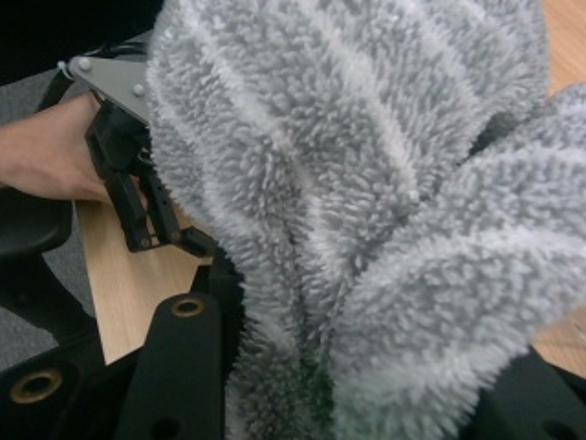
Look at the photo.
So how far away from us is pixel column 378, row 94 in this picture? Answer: 6.3 centimeters
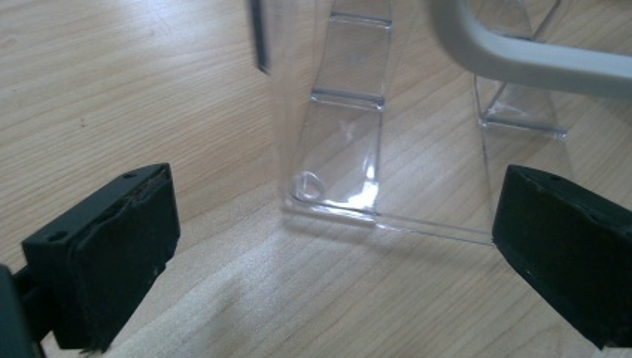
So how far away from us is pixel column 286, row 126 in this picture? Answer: 17.5 centimeters
